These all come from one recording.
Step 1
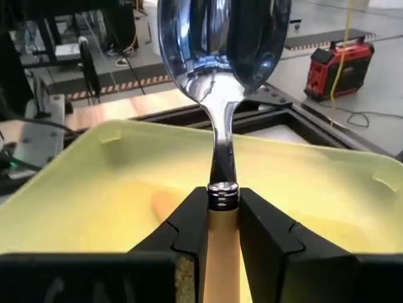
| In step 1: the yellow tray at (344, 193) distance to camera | 211 mm |
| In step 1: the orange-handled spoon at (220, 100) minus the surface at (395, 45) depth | -3020 mm |
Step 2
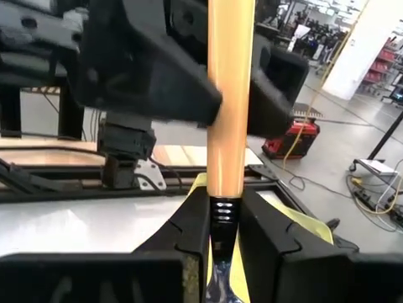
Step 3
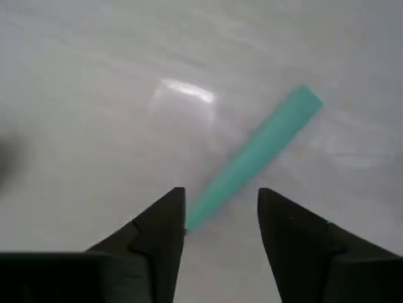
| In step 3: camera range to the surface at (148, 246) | 61 mm |
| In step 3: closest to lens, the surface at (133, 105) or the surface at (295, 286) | The surface at (295, 286) |
